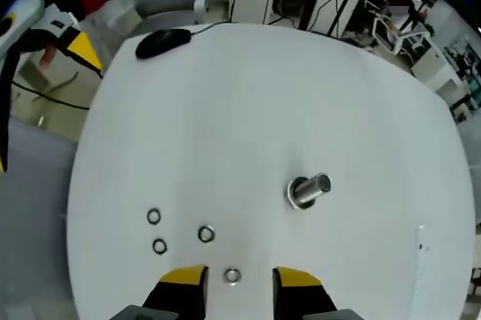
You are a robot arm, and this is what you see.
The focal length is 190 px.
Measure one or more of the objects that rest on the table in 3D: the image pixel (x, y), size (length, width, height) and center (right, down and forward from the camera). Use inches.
metal bolt: [302, 192], [1.3, 1.0, 2.7], [2.6, 1.2, 7.0] in

